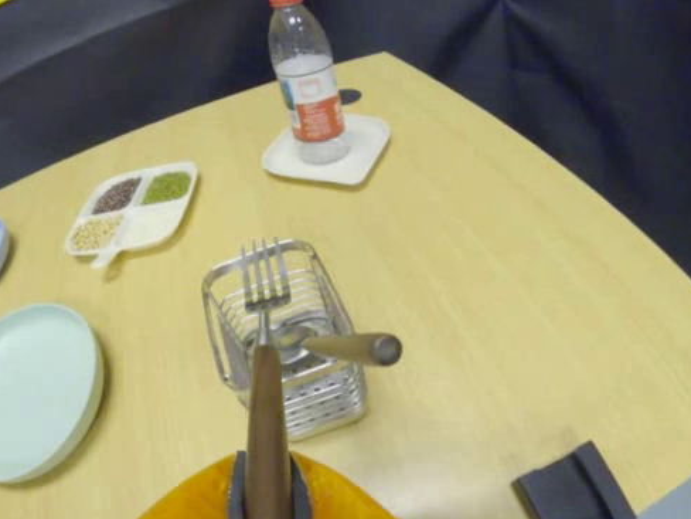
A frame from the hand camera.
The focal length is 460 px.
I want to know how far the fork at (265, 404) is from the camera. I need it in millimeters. 144 millimeters
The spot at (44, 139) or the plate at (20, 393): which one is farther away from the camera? the spot at (44, 139)
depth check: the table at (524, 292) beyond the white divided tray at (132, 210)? no
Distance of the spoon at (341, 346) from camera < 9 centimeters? no
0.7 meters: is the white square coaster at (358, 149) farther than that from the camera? no
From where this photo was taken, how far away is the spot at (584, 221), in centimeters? 38.2 centimeters
